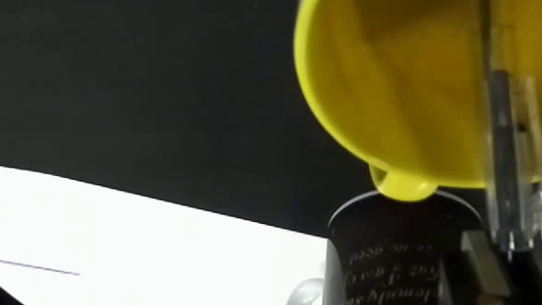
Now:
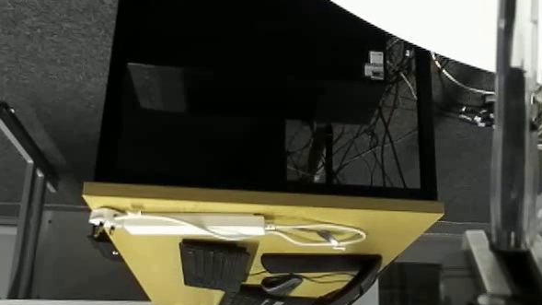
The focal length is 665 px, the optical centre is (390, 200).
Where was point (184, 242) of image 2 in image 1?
out of view
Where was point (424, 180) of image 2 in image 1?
out of view
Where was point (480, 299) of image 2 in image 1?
on the gripper
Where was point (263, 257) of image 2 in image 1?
out of view
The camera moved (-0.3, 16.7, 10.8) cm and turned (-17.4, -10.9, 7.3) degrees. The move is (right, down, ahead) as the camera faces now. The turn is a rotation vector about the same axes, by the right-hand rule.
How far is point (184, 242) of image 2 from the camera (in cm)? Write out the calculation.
In image 1: out of view, so can't triangulate
Estimated depth ≈ 124.8 cm
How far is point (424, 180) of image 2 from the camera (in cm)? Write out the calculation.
In image 1: out of view, so can't triangulate
Estimated depth ≈ 117.8 cm
